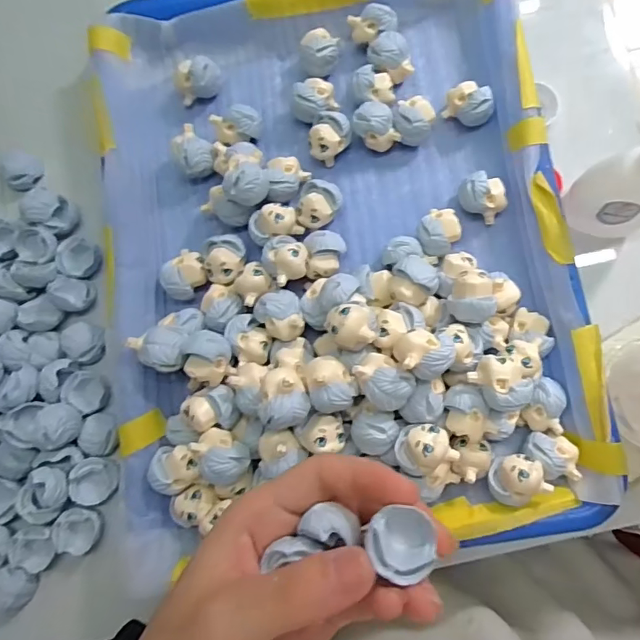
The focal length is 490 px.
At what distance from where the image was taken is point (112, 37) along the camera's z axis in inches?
12.03

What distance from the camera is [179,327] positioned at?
0.273 metres

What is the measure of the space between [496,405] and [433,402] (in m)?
0.030

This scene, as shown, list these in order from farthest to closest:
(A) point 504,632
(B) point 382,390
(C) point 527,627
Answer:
(C) point 527,627
(A) point 504,632
(B) point 382,390

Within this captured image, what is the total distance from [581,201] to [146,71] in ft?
0.905

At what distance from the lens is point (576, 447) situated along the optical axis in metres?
0.246

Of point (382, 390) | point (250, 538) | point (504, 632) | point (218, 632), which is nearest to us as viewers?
point (218, 632)

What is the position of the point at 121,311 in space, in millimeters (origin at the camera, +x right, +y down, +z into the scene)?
(-105, -5, 277)

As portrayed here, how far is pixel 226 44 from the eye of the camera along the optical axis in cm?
31.1

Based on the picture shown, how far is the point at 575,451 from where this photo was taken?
0.243 meters

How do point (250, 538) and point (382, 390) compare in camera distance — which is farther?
point (382, 390)

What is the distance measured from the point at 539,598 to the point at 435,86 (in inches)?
12.97

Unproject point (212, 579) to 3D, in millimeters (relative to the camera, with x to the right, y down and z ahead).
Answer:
(-37, 91, 184)

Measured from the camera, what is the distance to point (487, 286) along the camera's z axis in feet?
0.793

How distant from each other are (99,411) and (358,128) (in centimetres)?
21.9

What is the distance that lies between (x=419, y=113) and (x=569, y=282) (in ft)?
0.411

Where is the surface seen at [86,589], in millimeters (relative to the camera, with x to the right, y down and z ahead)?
(-127, 148, 295)

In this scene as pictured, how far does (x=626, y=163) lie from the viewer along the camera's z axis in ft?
0.702

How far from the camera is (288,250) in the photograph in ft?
0.860

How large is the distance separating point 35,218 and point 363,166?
0.198 metres

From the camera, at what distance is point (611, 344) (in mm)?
254

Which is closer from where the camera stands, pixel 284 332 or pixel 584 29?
pixel 284 332

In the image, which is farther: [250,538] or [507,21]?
[507,21]
